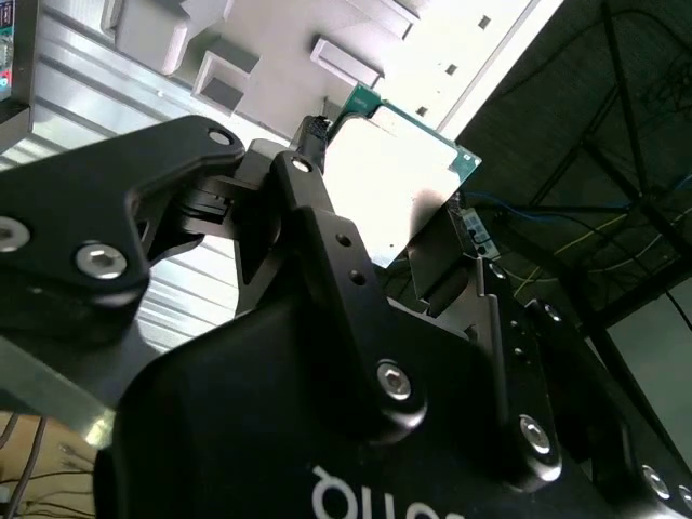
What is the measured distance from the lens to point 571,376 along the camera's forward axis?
4.31 inches

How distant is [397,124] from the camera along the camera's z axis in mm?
132

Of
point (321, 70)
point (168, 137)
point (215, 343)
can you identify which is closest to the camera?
point (215, 343)

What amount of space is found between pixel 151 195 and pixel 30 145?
16.33 inches

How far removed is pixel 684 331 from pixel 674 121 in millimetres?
584

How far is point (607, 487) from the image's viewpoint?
0.089 meters

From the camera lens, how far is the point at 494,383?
8.4 cm

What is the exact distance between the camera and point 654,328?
114.0 cm

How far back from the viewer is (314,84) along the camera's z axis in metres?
0.349

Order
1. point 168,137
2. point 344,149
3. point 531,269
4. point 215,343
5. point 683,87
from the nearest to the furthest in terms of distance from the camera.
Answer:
point 215,343 → point 168,137 → point 344,149 → point 683,87 → point 531,269

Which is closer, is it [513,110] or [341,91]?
[341,91]

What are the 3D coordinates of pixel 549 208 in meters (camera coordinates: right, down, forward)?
(0.573, -0.139, 1.187)

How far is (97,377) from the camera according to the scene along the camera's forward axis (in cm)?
6.0

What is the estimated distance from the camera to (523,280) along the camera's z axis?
5.033 feet

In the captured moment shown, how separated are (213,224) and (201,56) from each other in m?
0.288

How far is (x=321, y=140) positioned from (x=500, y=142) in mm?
1232

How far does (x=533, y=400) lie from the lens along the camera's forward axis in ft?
0.270

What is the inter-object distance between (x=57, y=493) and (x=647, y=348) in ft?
5.353

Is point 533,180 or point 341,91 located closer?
point 341,91

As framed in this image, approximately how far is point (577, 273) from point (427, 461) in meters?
1.665

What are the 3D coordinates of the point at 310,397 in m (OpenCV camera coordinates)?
(-0.005, 0.022, 0.068)

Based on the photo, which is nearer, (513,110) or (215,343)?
(215,343)

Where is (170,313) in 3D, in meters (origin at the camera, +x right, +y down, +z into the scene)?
(-0.220, 0.070, 0.543)
